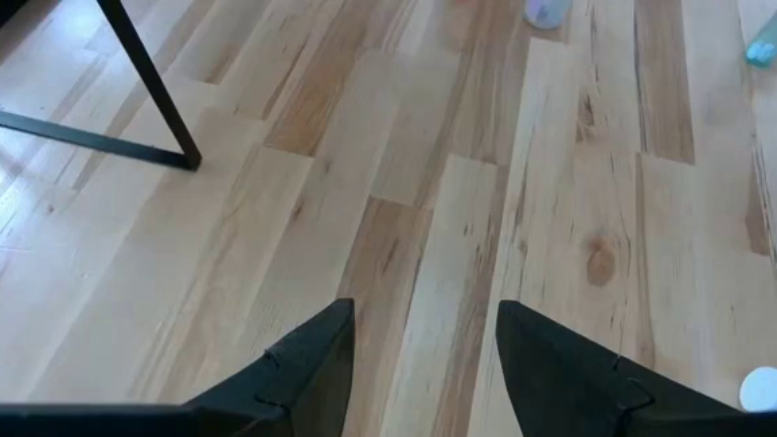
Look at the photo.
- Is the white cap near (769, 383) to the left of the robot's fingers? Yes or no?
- no
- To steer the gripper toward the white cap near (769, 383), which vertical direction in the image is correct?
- down
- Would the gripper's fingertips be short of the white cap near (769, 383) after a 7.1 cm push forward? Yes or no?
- yes
